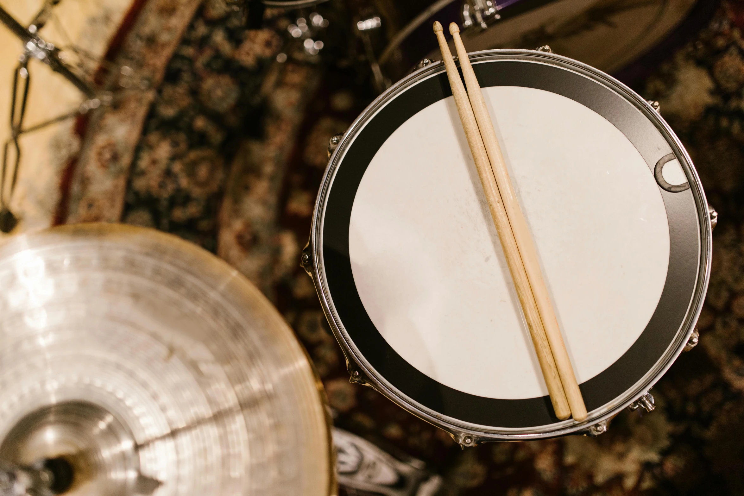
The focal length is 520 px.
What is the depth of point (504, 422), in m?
0.475
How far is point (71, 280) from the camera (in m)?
0.445
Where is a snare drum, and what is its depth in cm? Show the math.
Pixel: (455, 261)
Edge pixels: (315, 282), (708, 210)
Apparent size = sqrt((708 - 315)^2 + (282 - 210)^2) = 400 px
True size: about 37.4 cm
Depth = focal length * true size / apparent size = 520 * 37.4 / 400 = 48.6 cm
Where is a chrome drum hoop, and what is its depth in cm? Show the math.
Pixel: (505, 433)
Edge pixels: (330, 320), (704, 201)
Apparent size = sqrt((704 - 330)^2 + (320 - 201)^2) = 392 px
True size: about 36.1 cm
Depth = focal length * true size / apparent size = 520 * 36.1 / 392 = 47.9 cm
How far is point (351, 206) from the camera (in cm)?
49.9
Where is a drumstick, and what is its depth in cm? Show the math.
Pixel: (505, 233)
Edge pixels: (437, 22), (564, 418)
Apparent size = sqrt((564 - 437)^2 + (418 - 22)^2) = 416 px
True size: about 36.8 cm
Depth = focal length * true size / apparent size = 520 * 36.8 / 416 = 46.0 cm
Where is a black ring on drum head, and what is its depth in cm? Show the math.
Pixel: (457, 398)
Edge pixels: (324, 240), (698, 258)
Apparent size = sqrt((698 - 324)^2 + (258 - 240)^2) = 374 px
True size: about 35.0 cm
Depth = focal length * true size / apparent size = 520 * 35.0 / 374 = 48.7 cm
